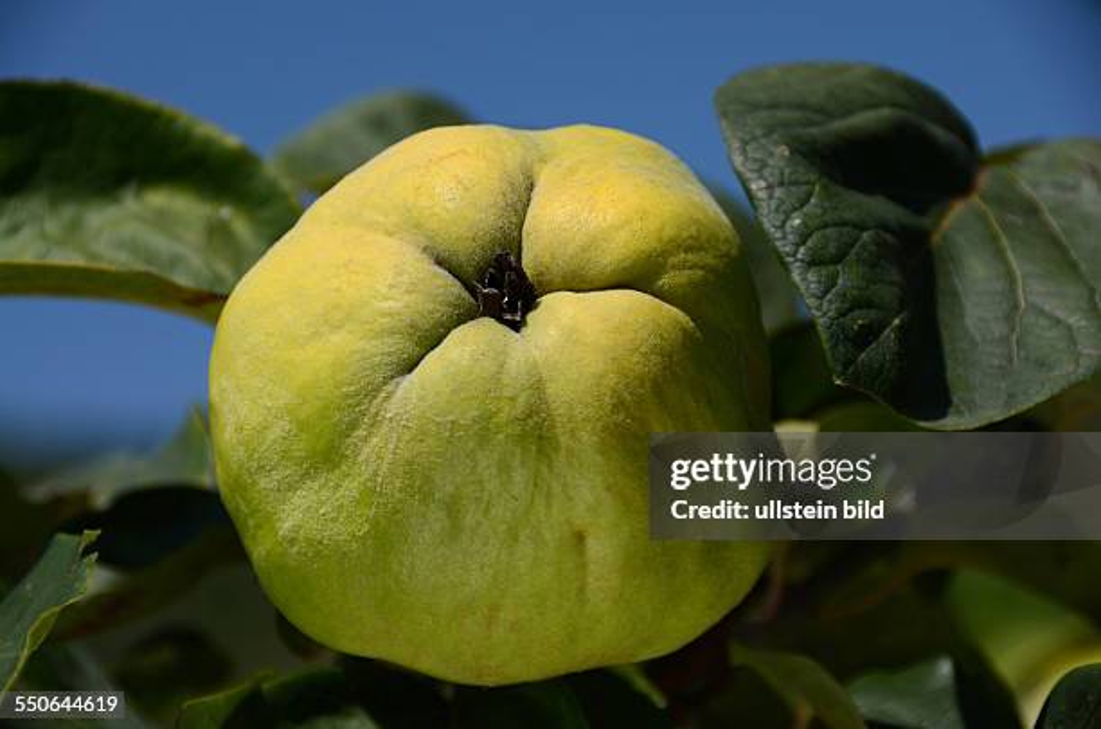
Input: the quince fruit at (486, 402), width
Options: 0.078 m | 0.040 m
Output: 0.078 m
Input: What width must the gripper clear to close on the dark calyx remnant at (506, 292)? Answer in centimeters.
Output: 0.8 cm
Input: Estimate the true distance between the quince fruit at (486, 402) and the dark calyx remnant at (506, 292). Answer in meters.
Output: 0.019 m
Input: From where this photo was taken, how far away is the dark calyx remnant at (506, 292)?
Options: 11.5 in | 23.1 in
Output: 11.5 in
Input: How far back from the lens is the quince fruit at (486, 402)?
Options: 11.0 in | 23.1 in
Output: 11.0 in
